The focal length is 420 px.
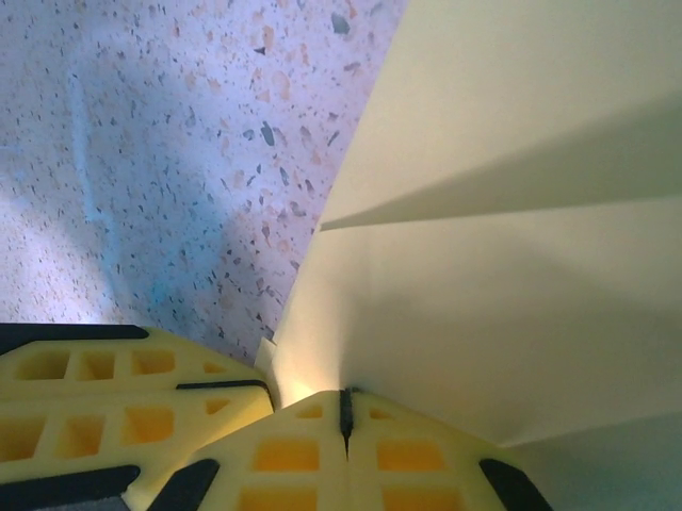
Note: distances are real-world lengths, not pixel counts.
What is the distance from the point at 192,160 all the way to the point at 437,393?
0.08m

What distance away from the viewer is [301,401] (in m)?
0.08

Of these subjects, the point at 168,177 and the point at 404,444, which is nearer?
the point at 404,444

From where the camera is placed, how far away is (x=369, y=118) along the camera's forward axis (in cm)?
7.2

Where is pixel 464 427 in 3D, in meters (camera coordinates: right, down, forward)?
(0.022, 0.031, 0.076)

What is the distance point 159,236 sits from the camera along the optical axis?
12.7 cm

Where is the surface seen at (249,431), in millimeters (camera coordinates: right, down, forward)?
(-16, 30, 72)

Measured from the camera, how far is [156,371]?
109 millimetres

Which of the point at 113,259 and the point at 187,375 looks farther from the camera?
the point at 113,259

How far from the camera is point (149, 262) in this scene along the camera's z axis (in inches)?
5.33

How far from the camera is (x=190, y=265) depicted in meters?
0.12

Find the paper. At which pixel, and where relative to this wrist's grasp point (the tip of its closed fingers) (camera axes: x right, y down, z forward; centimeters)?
[512,299], offset (2.5, -2.8, -2.8)

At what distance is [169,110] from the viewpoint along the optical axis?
0.347 feet

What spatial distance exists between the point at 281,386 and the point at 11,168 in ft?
0.60

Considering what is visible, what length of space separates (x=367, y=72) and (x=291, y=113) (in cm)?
1.9

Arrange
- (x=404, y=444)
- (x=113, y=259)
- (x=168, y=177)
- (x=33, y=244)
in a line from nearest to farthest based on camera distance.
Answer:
(x=404, y=444) → (x=168, y=177) → (x=113, y=259) → (x=33, y=244)

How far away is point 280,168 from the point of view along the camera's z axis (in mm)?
88

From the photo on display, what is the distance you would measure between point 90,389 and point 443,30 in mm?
99
